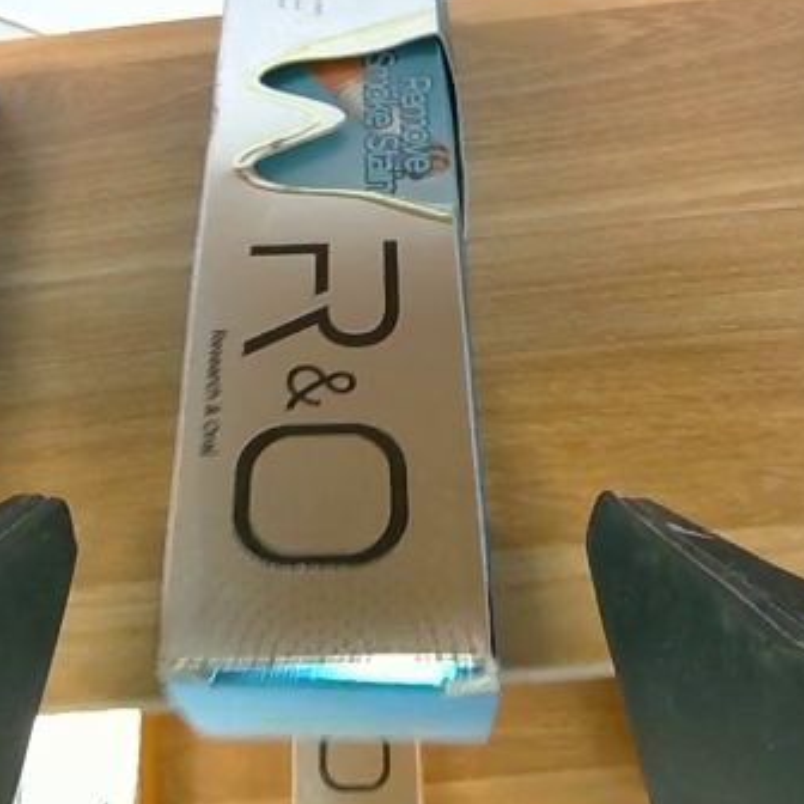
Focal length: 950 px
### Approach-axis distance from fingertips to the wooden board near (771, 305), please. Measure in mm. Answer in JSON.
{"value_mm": 58}

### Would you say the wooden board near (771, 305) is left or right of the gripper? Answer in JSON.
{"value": "right"}

